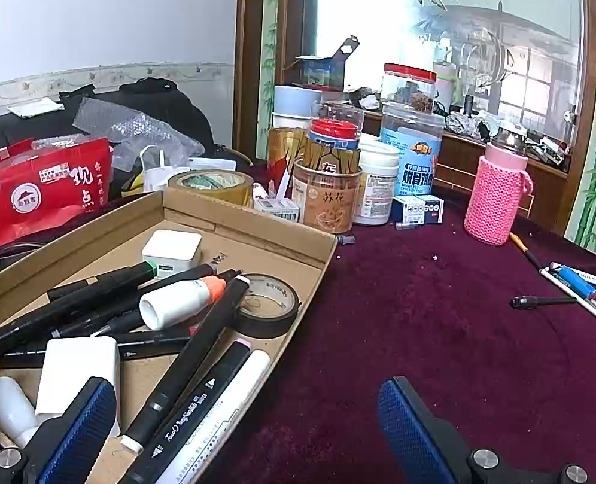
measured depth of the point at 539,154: 1.045 meters.
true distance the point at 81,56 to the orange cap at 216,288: 1.459 meters.
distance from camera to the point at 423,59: 1.313 meters.
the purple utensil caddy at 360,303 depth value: No purple utensil caddy visible.
